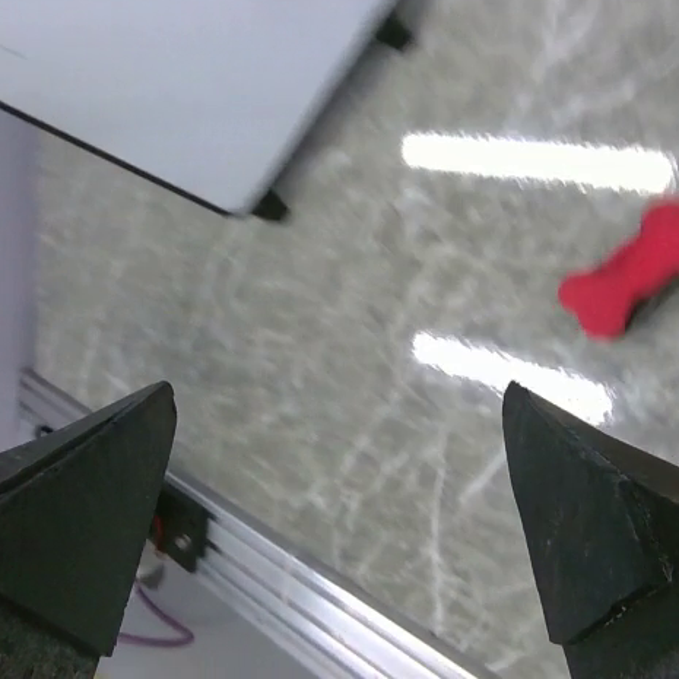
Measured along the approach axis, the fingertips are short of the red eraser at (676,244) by 0.114 meters.
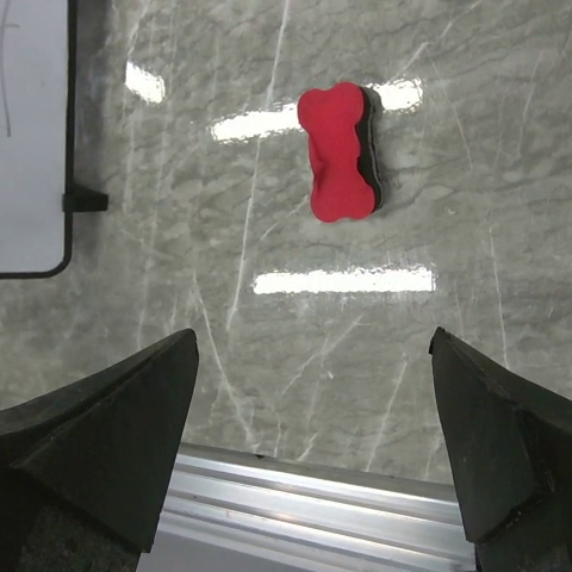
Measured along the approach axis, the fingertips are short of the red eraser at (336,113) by 0.147 meters.
